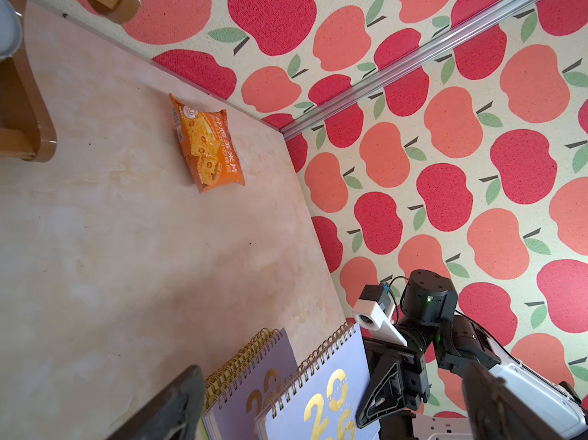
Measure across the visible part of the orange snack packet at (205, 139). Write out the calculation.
Physical span ≈ 8.1 cm
Edges: (181, 146), (229, 133)
Span in the image = √((229 - 181)² + (146 - 133)²) = 50 px
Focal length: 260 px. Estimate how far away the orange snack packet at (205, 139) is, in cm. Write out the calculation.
Distance from the camera = focal length × physical span / span in the image = 260 × 8.1 / 50 = 42.1 cm
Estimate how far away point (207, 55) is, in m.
0.479
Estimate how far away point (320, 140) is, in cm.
85.8
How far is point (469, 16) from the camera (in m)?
0.678
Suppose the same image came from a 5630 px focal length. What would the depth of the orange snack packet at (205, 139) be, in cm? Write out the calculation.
Distance from the camera = focal length × physical span / span in the image = 5630 × 8.1 / 50 = 912.1 cm
